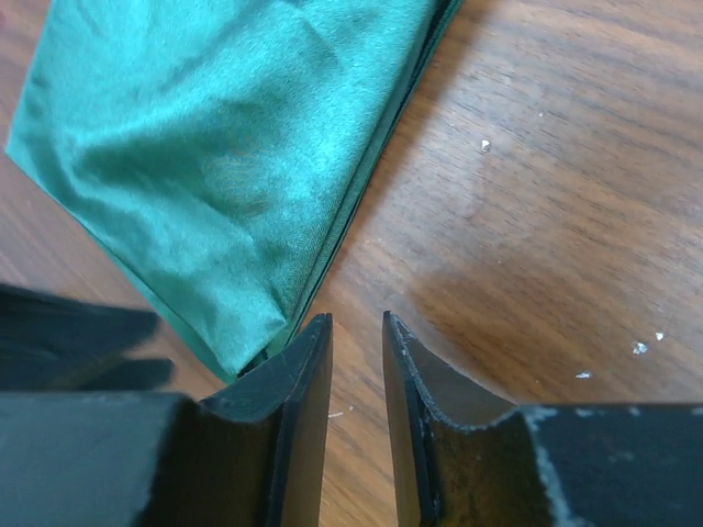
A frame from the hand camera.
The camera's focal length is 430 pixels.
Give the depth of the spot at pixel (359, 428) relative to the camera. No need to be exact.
20 centimeters

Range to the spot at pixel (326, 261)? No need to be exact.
19 centimeters

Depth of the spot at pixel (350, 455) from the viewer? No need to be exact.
20 centimeters

